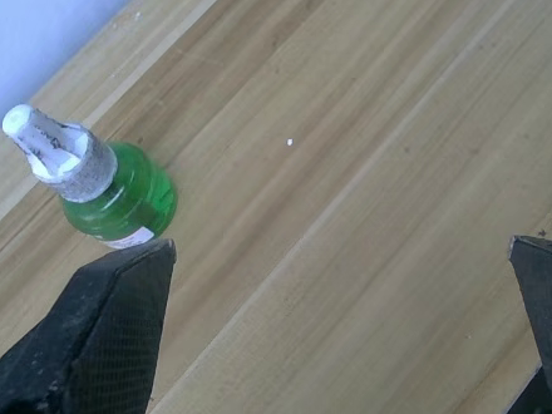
how far away is the spot at pixel <306, 80> from the camera in this shot
A: 433 mm
B: 245 mm
B: 245 mm
What's the range from the camera to the spot at pixel <498, 339>?
A: 97 mm
B: 171 mm
B: 171 mm
Check: the spot at pixel <193, 238> nearer than 470 mm to camera?
A: Yes
B: No
A: Yes
the spot at pixel <285, 8> vs the spot at pixel <402, 186>, which is further away
A: the spot at pixel <402, 186>
B: the spot at pixel <285, 8>
B: the spot at pixel <285, 8>
From the camera's point of view, is the spot at pixel <291, 173> or the spot at pixel <527, 163> farther away?
A: the spot at pixel <527, 163>
B: the spot at pixel <291, 173>
B: the spot at pixel <291, 173>
Based on this photo, what's the distance between the spot at pixel <402, 186> and the spot at pixel <498, 339>?
A: 71 mm
B: 43 mm
C: 118 mm
D: 26 mm
A: 71 mm
